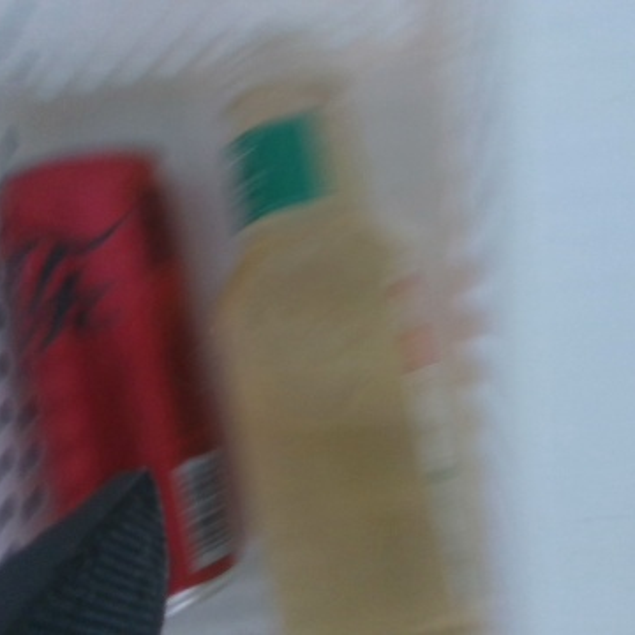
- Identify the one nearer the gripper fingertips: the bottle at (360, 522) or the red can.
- the bottle
